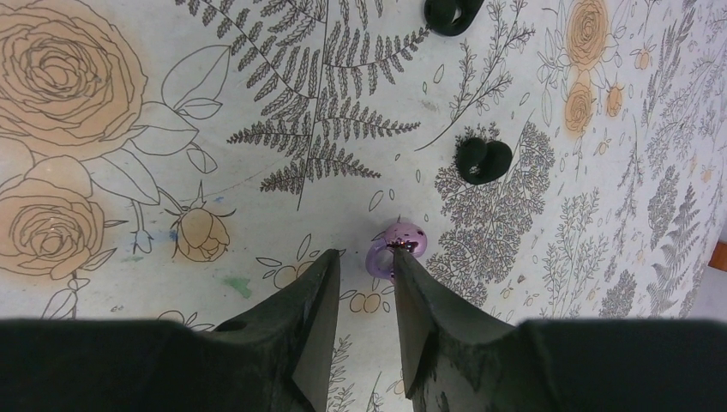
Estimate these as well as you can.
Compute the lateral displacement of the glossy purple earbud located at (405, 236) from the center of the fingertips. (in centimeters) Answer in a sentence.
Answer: The lateral move that lines the hand up with the glossy purple earbud located at (405, 236) is 1.8 cm right.
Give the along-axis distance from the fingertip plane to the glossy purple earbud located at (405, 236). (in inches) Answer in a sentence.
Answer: The forward offset of the glossy purple earbud located at (405, 236) from the gripper's fingertips along the approach axis is 0.6 in.
